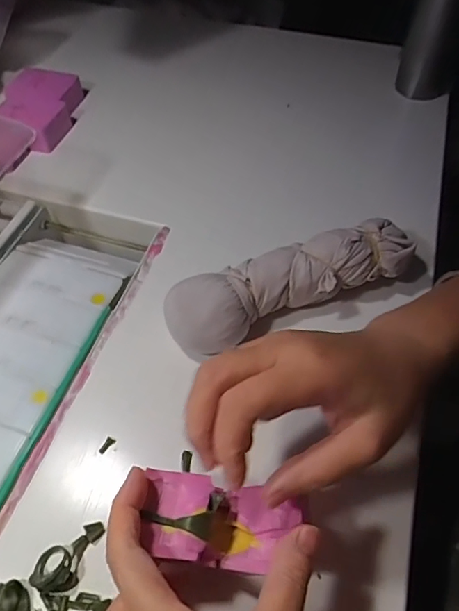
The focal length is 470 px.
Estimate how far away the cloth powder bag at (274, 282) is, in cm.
38.4
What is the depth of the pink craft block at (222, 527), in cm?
26.9
